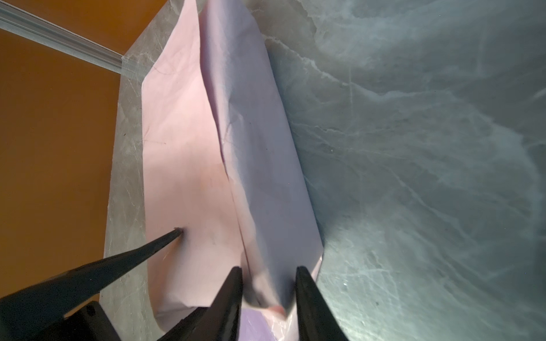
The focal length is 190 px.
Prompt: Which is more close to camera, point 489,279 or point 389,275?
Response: Point 489,279.

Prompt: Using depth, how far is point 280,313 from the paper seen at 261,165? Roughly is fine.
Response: Roughly 7 centimeters.

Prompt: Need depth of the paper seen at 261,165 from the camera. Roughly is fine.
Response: Roughly 11 centimeters.

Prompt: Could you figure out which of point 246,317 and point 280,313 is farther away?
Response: Point 246,317.

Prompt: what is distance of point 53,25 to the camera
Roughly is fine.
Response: Roughly 47 centimeters.

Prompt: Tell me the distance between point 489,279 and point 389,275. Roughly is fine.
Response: Roughly 4 centimeters.

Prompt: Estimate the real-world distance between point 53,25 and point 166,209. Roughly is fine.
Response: Roughly 69 centimeters.

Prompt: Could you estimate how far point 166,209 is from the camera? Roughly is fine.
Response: Roughly 15 centimeters.

